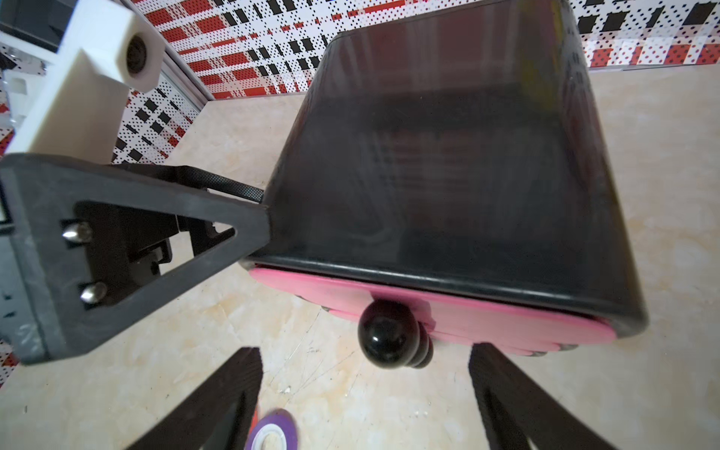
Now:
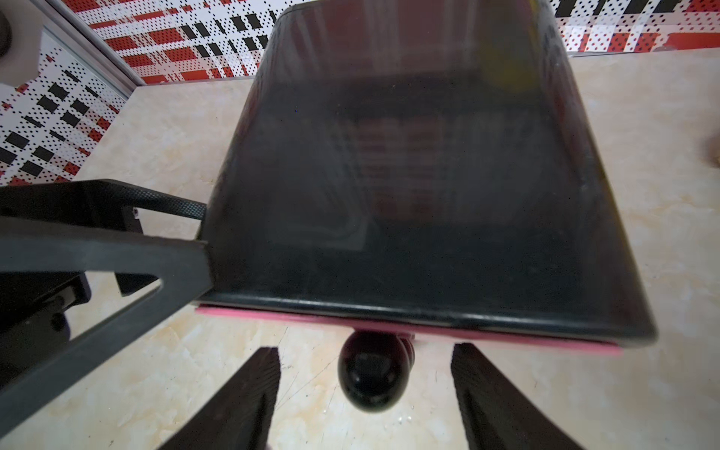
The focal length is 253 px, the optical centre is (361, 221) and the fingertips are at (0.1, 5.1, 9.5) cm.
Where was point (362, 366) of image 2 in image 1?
[379, 328]
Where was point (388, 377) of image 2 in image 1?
[400, 340]
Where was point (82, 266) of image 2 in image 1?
[187, 213]
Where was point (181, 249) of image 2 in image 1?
[251, 208]
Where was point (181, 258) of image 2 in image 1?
[250, 215]
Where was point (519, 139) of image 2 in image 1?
[541, 157]
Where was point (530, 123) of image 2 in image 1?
[550, 142]
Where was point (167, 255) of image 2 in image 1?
[241, 212]
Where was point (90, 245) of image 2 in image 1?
[194, 198]
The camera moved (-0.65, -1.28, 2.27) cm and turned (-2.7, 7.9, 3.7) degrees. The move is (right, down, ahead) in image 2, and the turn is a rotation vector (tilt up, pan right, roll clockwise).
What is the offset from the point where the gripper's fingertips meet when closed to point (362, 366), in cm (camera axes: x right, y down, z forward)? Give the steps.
Match in image 1: (379, 328)
Lens distortion: small
Corrected for the turn = (379, 328) rotated by (2.7, -7.9, -3.7) degrees = (350, 314)
Parallax in y = 314 − 366 = -52 px
Pixels from centre = 314 − 221 = 93 px
Depth = (focal length × move down − pixels from centre × move ahead) / parallax = (253 × (-1.28) − 93 × 2.27) / (-52) = (-323.84 − 211.11) / (-52) = -534.95 / (-52) = 10.3 cm
Right of the camera ≈ 0.0 cm
Down from the camera ≈ 5.5 cm
From the fingertips = (right, down, depth) − fingertips = (0.0, 5.5, 10.3) − (0.1, 5.1, 9.5) = (-0.1, 0.4, 0.8) cm
Between the fingers? yes
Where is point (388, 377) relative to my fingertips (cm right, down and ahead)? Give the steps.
Match in image 1: (400, 340)
Lens distortion: small
Corrected for the turn = (400, 340) rotated by (2.7, -7.9, -3.7) degrees = (371, 323)
Parallax in y = 323 − 377 = -54 px
Pixels from centre = 323 − 221 = 102 px
Depth = (focal length × move down − pixels from centre × move ahead) / parallax = (253 × (-1.28) − 102 × 2.27) / (-54) = (-323.84 − 231.54) / (-54) = -555.38 / (-54) = 10.3 cm
Right of the camera ≈ 1.1 cm
Down from the camera ≈ 6.0 cm
From the fingertips = (right, down, depth) − fingertips = (1.1, 6.0, 10.3) − (0.1, 5.1, 9.5) = (1.0, 0.9, 0.8) cm
Between the fingers? maybe
